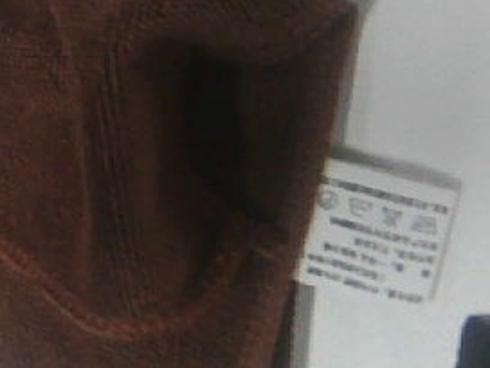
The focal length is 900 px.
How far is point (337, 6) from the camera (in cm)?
16.0
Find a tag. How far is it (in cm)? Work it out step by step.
Location: (377, 226)
Edges: (365, 292), (398, 162)
Size in pixels = √((398 - 365)² + (292 - 162)²) = 134 px
Physical size ≈ 2.7 cm
Depth = focal length × physical size / size in pixels = 900 × 2.7 / 134 = 18.1 cm
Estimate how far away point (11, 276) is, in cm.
21.0
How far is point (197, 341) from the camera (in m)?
0.191
